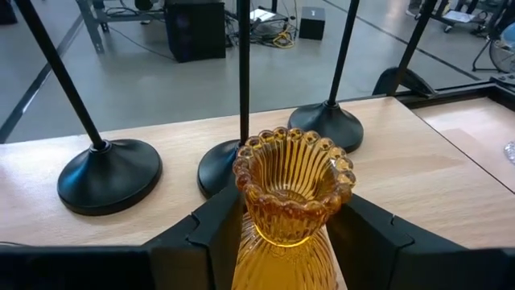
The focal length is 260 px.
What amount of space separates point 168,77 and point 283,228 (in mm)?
2282

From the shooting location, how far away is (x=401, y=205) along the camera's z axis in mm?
189

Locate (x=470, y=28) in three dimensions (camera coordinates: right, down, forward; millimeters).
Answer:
(2699, -1521, 3287)

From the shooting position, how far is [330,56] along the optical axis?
261.6 cm

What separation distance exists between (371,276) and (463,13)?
4346 millimetres

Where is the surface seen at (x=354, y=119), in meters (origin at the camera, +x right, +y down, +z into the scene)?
(0.094, -0.028, 0.258)

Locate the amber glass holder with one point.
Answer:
[292, 202]

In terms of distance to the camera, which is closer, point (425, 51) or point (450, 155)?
point (450, 155)

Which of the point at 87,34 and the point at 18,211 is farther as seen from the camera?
the point at 87,34

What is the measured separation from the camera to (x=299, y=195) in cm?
10.1

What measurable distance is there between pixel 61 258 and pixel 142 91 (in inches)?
85.30

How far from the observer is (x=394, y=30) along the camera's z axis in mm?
3214

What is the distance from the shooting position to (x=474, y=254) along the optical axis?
40 millimetres

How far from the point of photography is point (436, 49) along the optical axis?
279.8 centimetres

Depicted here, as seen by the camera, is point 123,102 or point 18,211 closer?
point 18,211

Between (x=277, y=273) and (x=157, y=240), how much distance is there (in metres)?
0.068

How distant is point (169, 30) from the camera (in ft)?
7.212

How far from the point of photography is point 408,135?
0.847 ft
